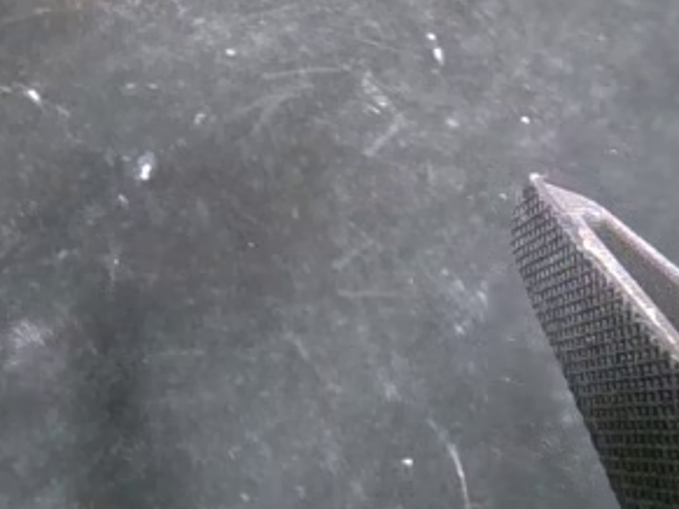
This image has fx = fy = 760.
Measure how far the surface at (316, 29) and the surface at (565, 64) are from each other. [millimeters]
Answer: 84 mm.
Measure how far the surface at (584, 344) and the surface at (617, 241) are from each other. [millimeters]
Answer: 14 mm.
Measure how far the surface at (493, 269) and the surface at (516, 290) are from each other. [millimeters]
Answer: 9 mm.
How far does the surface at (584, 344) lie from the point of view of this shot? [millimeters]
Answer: 110 mm.
